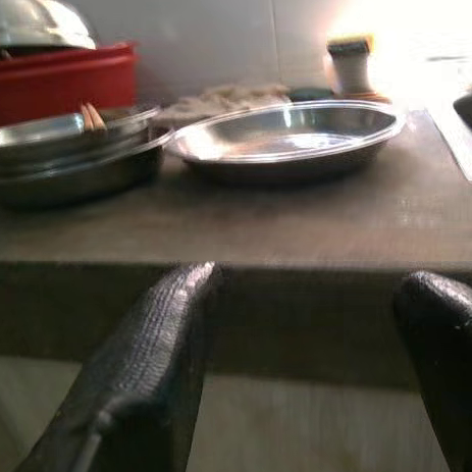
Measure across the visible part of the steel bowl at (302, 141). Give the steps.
Real size: about 14.6 cm
Edges: (182, 158), (401, 128)
Apparent size = sqrt((401 - 182)^2 + (158 - 128)^2) = 221 px
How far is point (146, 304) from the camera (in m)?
0.073
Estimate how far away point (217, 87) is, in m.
0.731
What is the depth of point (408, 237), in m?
0.205
